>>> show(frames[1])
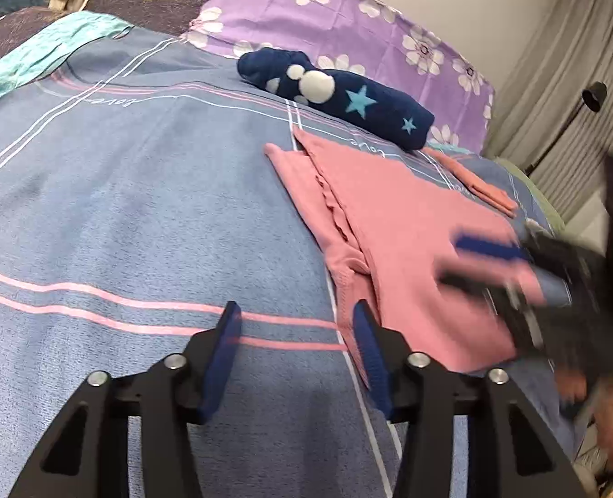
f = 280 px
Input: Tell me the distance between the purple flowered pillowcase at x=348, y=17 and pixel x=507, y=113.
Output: Measured in 3D, the distance from the purple flowered pillowcase at x=348, y=17 to pixel x=507, y=113 is 120.0 centimetres.
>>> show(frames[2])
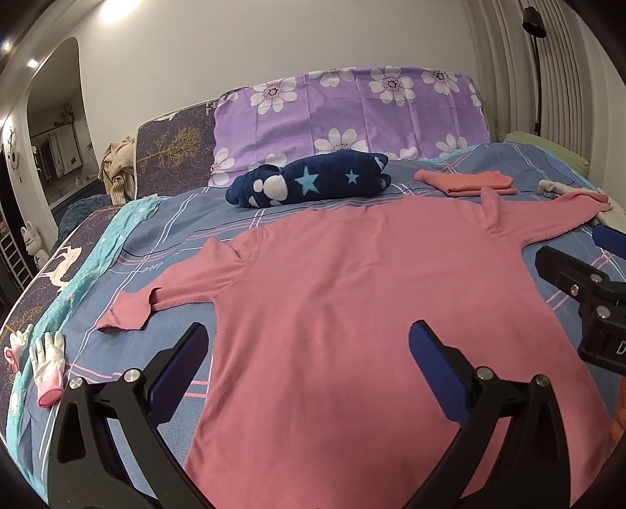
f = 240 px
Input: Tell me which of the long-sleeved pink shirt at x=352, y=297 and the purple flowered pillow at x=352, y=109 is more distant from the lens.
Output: When the long-sleeved pink shirt at x=352, y=297 and the purple flowered pillow at x=352, y=109 are compared by camera distance, the farther is the purple flowered pillow.
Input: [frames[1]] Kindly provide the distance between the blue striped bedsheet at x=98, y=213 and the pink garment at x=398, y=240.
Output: distance from the blue striped bedsheet at x=98, y=213 to the pink garment at x=398, y=240 is roughly 23.7 centimetres
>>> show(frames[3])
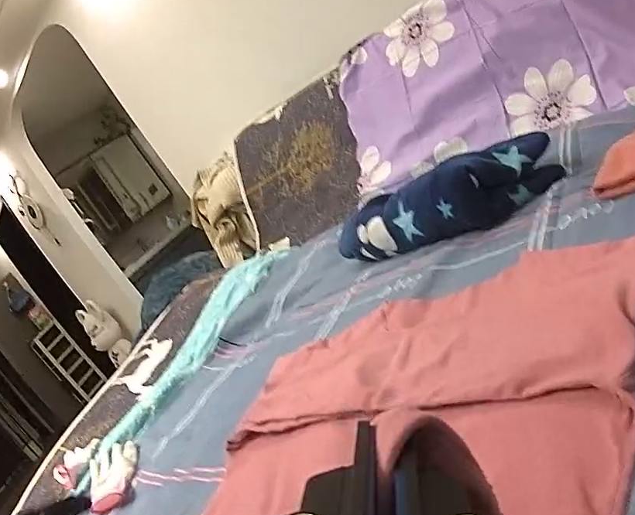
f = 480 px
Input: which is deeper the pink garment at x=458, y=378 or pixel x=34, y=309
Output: Ranking the pink garment at x=458, y=378 and pixel x=34, y=309 by depth, the farther comes out as pixel x=34, y=309.
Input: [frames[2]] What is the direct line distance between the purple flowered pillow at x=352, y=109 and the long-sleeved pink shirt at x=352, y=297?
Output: distance from the purple flowered pillow at x=352, y=109 to the long-sleeved pink shirt at x=352, y=297 is roughly 103.4 centimetres
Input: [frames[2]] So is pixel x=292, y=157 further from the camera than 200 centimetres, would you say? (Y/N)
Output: N
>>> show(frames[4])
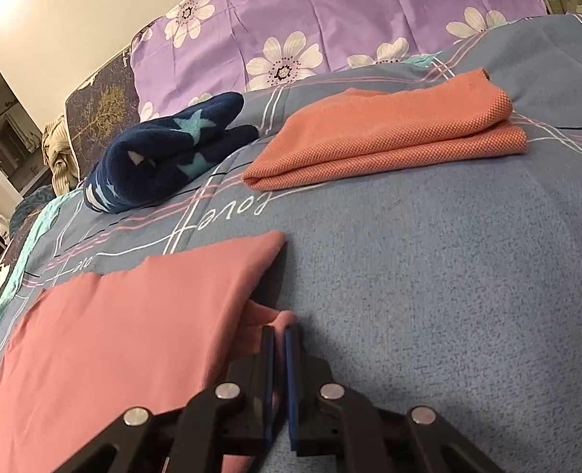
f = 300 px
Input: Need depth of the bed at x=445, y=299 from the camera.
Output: Along the camera's viewing axis, the bed at x=445, y=299 is 9.8 centimetres out.
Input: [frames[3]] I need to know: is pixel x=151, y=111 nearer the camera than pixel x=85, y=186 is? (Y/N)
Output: Y
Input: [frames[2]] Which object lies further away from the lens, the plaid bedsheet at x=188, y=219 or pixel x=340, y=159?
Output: Between the plaid bedsheet at x=188, y=219 and pixel x=340, y=159, the one lying at greater depth is the plaid bedsheet at x=188, y=219.
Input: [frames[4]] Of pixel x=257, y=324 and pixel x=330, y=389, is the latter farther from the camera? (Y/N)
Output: N
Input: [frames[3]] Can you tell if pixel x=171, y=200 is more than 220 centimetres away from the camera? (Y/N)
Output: Y
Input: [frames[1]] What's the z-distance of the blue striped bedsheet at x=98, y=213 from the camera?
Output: The depth at the blue striped bedsheet at x=98, y=213 is 14.2 centimetres.
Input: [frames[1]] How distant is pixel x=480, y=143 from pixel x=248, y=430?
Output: A string stretched from pixel x=248, y=430 to pixel x=480, y=143 would measure 159.5 centimetres.
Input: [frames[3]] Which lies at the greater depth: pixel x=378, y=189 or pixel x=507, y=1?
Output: Given pixel x=378, y=189 and pixel x=507, y=1, the farther one from the lens is pixel x=378, y=189.
